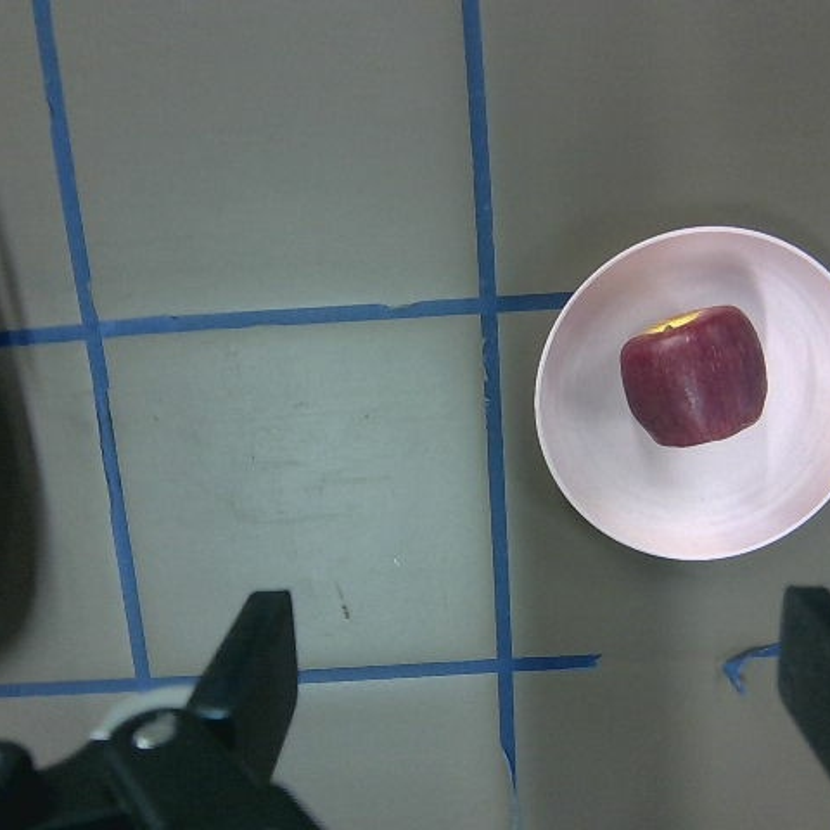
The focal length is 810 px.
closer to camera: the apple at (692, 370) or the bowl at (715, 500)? the apple
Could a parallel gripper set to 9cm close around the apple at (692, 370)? yes
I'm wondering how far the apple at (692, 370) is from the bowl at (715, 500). 5.0in
